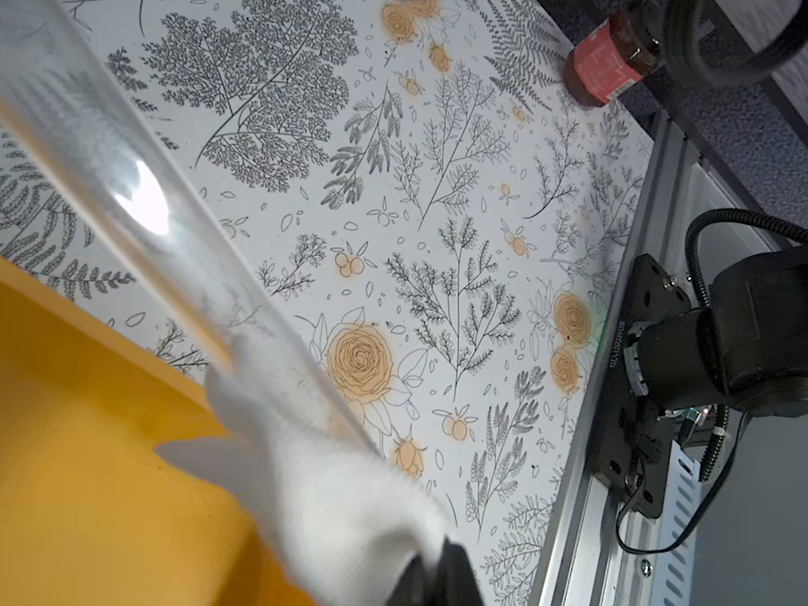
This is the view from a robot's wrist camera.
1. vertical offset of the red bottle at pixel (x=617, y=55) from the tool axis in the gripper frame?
0.040 metres up
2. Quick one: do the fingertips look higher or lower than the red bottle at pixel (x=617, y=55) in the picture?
lower
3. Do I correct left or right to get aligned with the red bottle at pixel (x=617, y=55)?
right
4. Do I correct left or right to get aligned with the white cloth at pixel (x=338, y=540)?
left
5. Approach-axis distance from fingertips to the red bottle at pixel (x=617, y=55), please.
0.412 metres
